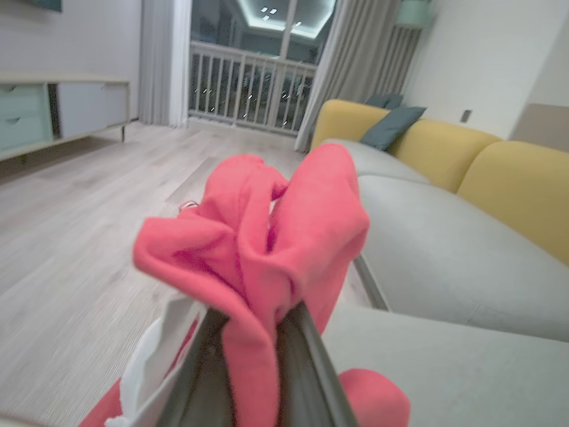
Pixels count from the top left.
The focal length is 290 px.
Measured from the camera, the spot at [434, 217] is 1.1 m away.
Between the spot at [421, 192] and the spot at [264, 92], the distance is 3.2 m.
The nearer to the camera, of the spot at [131, 23] and the spot at [22, 82], is the spot at [22, 82].
Looking at the spot at [264, 92] and the spot at [421, 192], the camera sits closer to the spot at [421, 192].
